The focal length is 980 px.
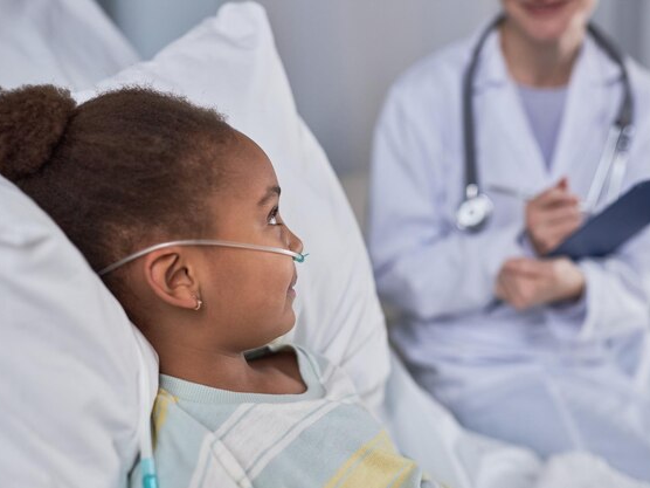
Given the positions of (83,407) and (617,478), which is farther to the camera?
(617,478)

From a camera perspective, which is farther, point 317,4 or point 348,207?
point 317,4

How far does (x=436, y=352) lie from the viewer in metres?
1.60

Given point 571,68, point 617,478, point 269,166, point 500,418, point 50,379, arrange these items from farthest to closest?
point 571,68 > point 500,418 > point 617,478 > point 269,166 > point 50,379

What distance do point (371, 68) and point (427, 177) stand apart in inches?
20.8

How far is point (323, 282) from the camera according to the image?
109 cm

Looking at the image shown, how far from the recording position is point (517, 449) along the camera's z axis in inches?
51.5

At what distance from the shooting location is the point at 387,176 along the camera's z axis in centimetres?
163

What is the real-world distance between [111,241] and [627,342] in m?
1.09

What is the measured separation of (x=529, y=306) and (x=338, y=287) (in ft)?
1.68

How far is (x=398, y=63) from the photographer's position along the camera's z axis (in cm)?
216

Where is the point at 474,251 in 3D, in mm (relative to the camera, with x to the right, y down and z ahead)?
(239, 11, 1580)

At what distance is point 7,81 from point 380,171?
705mm

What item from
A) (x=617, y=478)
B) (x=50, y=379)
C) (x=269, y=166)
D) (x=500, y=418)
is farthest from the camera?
(x=500, y=418)

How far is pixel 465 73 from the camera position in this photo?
66.5 inches

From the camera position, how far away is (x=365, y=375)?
3.73 feet

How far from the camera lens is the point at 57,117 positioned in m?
0.75

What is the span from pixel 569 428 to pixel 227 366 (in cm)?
72

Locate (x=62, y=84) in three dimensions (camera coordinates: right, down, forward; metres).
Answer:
(-0.29, -0.18, 1.10)

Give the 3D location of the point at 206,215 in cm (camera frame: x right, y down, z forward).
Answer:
(-9, -2, 78)

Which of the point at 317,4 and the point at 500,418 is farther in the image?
the point at 317,4

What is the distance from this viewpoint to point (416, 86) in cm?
168

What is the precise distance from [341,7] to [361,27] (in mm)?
75
